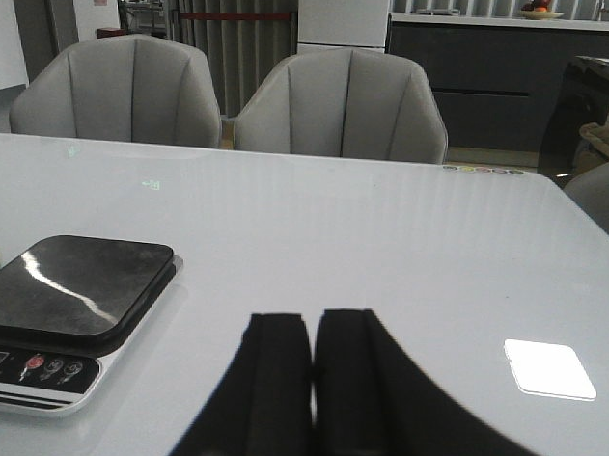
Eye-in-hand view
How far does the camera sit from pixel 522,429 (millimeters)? 336 mm.
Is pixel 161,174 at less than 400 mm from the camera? No.
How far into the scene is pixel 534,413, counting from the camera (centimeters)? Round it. 35 cm.
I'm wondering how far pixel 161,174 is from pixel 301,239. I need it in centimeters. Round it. 31 cm.
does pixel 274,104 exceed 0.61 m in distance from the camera Yes.
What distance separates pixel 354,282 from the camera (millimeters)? 494 mm.
